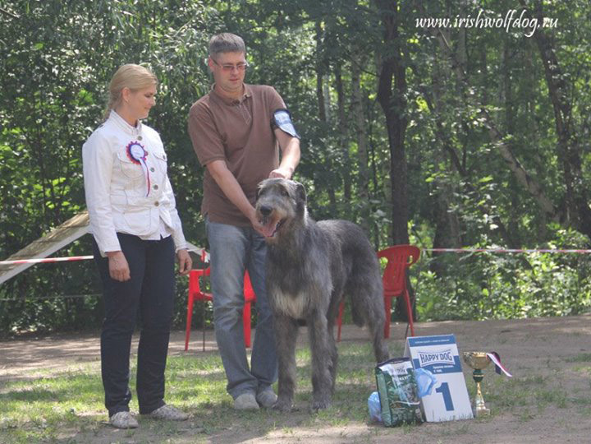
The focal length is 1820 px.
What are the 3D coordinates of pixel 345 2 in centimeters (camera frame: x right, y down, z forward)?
(71, -310, 2576)

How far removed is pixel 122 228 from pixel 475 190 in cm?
2045

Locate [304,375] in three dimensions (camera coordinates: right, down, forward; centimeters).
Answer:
(7, 116, 1374)

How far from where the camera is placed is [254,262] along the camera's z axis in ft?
36.2

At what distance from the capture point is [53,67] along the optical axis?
83.4 ft

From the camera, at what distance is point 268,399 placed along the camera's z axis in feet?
35.6

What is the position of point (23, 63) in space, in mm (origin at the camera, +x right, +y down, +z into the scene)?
(-3779, -2195, 25274)

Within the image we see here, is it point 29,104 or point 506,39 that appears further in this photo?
point 506,39

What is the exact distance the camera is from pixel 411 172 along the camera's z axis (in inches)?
1623

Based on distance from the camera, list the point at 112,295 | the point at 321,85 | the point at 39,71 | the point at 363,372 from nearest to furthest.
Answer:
the point at 112,295 < the point at 363,372 < the point at 39,71 < the point at 321,85

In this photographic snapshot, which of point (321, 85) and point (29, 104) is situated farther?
point (321, 85)

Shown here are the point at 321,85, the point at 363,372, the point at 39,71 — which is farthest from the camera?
the point at 321,85

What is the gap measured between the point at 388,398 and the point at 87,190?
1.89 metres

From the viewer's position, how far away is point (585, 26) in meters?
32.9

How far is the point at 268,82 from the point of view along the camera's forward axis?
30347mm

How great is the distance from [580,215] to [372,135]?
14.5 meters

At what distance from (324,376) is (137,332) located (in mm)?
15411

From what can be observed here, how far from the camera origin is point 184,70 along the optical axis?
2147cm

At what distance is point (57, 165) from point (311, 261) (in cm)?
1776

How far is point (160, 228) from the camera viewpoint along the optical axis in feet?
32.2

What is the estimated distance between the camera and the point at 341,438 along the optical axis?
8829 millimetres

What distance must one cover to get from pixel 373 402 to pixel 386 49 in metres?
17.2

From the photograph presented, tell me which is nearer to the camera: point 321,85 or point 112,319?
point 112,319
